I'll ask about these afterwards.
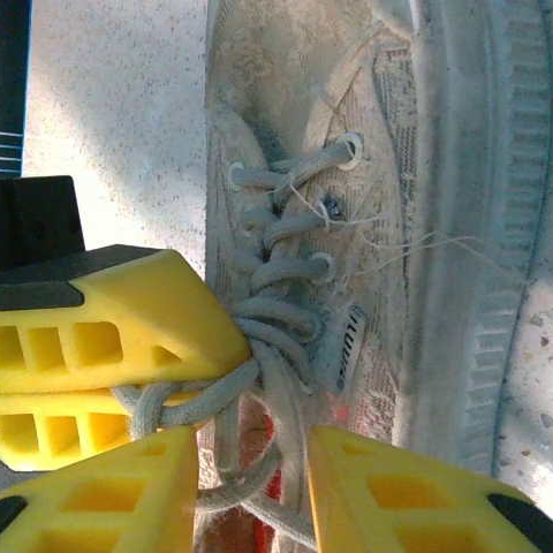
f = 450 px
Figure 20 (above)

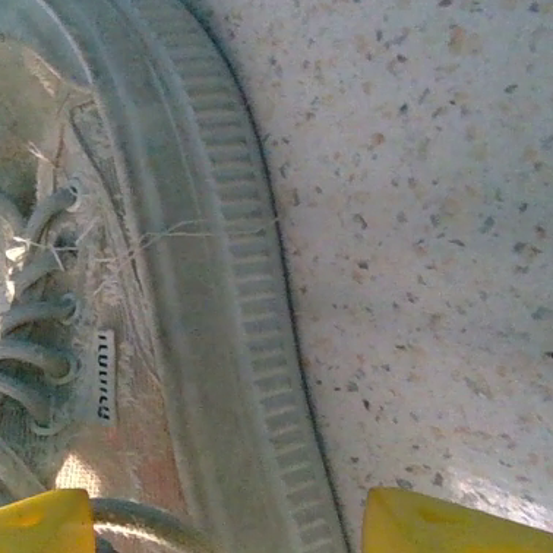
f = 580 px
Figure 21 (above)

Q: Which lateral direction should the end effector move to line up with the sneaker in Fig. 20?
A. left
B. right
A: B. right
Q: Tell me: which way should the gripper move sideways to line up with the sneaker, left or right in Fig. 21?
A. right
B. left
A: B. left
